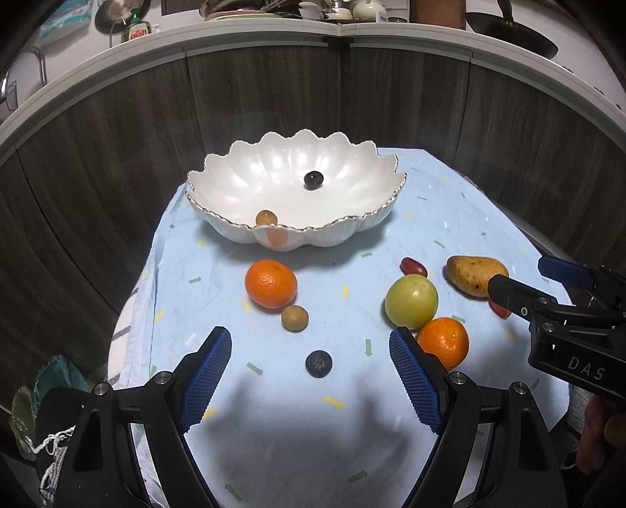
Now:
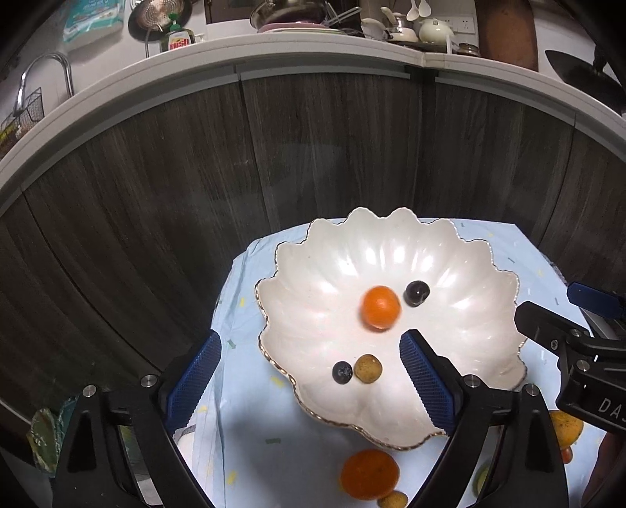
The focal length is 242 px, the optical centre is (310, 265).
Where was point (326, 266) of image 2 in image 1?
[242, 171]
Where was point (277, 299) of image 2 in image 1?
[203, 186]
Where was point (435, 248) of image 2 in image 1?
[330, 152]
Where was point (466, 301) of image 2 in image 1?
[357, 185]
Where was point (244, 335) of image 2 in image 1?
[182, 220]
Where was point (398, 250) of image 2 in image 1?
[300, 156]
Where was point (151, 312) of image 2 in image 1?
[114, 250]
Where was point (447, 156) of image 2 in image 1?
[362, 105]
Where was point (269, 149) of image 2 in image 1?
[207, 106]
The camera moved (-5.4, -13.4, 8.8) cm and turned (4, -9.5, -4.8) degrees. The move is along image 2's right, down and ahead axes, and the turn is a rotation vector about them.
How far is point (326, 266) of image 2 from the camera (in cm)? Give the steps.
Match in image 1: (242, 171)
Lens distortion: too large to triangulate
Depth by eye ≈ 29.5 cm
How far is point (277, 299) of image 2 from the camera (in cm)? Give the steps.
Match in image 1: (203, 186)
Lens distortion: too large to triangulate
Depth by eye ≈ 23.5 cm
